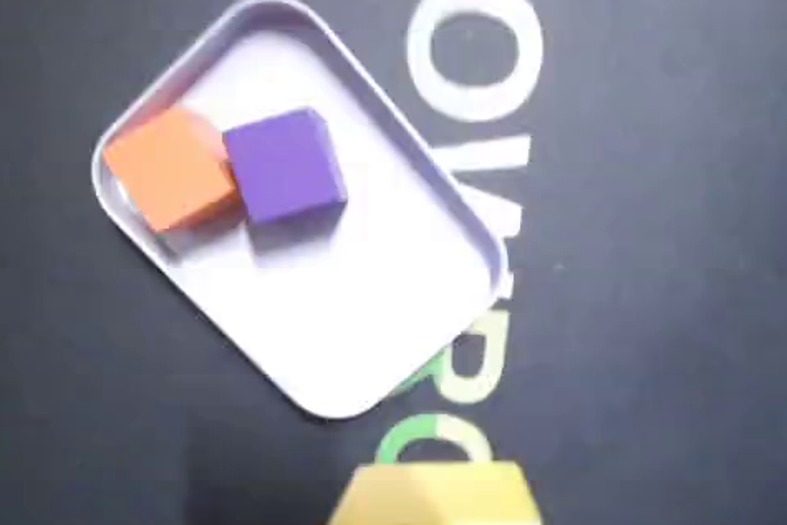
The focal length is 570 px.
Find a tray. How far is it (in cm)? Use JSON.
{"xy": [333, 313], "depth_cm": 19.1}
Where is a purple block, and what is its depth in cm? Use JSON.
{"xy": [285, 164], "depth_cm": 15.7}
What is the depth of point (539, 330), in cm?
19.8
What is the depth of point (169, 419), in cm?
19.7
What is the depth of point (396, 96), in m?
0.178
